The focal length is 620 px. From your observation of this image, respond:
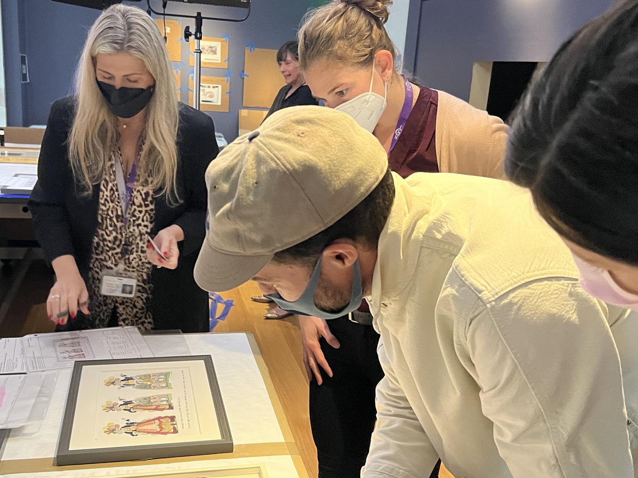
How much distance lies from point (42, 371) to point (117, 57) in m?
0.82

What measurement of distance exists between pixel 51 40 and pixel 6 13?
455mm

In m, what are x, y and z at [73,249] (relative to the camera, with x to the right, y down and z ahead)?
(-0.67, 0.03, 1.67)

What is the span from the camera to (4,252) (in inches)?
146

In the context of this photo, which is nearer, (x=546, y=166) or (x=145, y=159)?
(x=546, y=166)

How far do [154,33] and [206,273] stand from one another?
1.01m

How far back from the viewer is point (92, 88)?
1.62 m

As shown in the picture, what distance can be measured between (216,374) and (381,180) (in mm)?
715

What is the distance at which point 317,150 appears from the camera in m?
0.79

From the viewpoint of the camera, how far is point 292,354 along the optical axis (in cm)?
315

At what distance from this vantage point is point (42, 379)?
4.22 ft

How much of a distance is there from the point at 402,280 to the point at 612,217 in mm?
433

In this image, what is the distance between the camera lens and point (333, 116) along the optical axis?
83 centimetres

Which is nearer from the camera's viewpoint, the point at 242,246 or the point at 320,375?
the point at 242,246

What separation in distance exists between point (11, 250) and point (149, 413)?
3.00 metres

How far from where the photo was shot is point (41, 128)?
4.47 m

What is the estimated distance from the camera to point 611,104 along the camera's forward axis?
0.42 m

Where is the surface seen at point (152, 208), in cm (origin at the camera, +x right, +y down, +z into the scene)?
(-46, -8, 168)

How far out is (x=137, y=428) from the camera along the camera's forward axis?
1126 millimetres

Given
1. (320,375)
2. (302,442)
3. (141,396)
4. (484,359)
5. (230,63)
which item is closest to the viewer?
(484,359)

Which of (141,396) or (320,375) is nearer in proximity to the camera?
(141,396)

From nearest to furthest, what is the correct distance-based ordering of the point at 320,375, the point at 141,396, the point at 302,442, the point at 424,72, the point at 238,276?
1. the point at 238,276
2. the point at 141,396
3. the point at 320,375
4. the point at 302,442
5. the point at 424,72

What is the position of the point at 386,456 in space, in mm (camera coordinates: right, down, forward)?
(113, 365, 1021)
